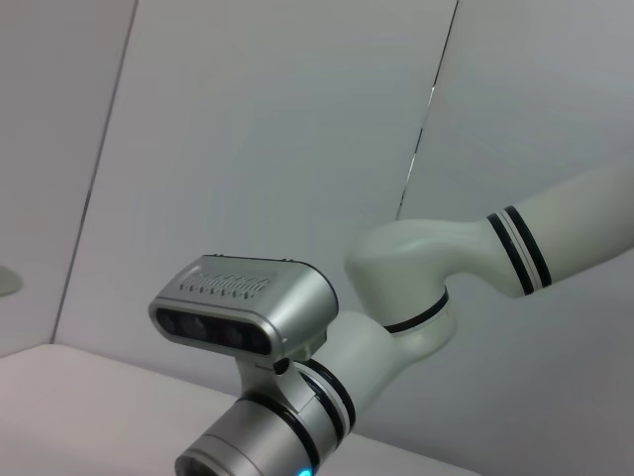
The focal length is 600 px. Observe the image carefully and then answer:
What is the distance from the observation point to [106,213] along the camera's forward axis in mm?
773

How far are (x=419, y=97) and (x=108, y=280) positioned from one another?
1.492 feet

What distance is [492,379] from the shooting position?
0.732 metres

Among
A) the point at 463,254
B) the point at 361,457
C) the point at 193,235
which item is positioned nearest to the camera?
the point at 463,254

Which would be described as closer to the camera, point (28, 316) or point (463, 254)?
point (463, 254)

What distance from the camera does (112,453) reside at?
541mm

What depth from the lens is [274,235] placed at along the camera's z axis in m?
0.765

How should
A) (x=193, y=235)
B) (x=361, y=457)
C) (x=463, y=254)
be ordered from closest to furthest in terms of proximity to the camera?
(x=463, y=254) < (x=361, y=457) < (x=193, y=235)

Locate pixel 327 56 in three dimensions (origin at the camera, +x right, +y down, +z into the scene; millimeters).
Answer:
(21, -231, 752)

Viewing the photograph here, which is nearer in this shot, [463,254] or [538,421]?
[463,254]

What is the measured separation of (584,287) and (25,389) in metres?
0.628

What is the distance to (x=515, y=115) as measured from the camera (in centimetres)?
71.8

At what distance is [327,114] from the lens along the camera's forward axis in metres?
0.754

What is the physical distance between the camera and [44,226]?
0.698 m

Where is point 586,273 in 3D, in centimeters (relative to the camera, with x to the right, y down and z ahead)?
(32.3, 3.7, 71.2)

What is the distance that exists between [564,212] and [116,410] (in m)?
0.475

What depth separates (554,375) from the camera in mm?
721

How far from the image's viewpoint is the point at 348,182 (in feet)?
2.480

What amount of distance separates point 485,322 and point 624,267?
0.169 m

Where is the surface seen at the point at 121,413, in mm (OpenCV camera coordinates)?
(-195, 177, 629)

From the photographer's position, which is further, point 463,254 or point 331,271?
point 331,271

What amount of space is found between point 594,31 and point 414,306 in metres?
0.466

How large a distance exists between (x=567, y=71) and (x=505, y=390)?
381 mm
